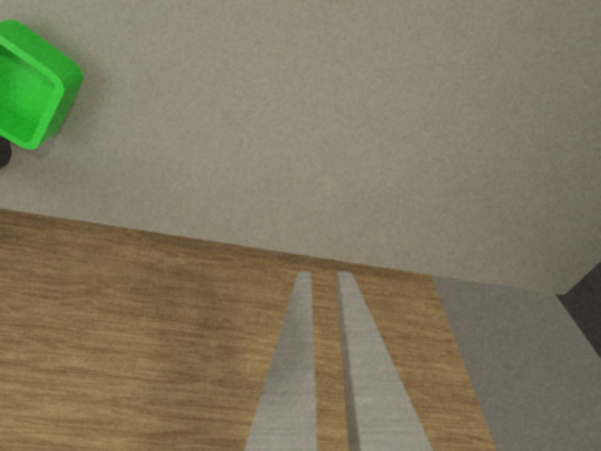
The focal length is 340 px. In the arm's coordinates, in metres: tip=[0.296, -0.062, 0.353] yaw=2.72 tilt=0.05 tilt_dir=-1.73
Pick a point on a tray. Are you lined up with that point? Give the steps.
Tray: pixel (32, 86)
Spot straight below the gripper: (313, 69)
Gap right in the picture ≈ -0.291 m
Gap up in the picture ≈ -0.022 m
Picture right, in the arm's axes = (cos(yaw), sin(yaw)) = (cos(2.72), sin(2.72)) = (-0.912, 0.409)
Picture up, in the arm's axes = (-sin(yaw), cos(yaw)) = (-0.409, -0.912)
Move = gap right × picture right + gap up × picture up = -0.291 × (-0.912, 0.409) + (-0.022) × (-0.409, -0.912) = (0.274, -0.099) m
New position = tip + move = (0.296, -0.062) + (0.274, -0.099) = (0.570, -0.161) m
Length of the move = √(0.274² + (-0.099)²) = 0.291 m
Lined up (within 0.02 m)? 0.291 ≥ 0.02, so no
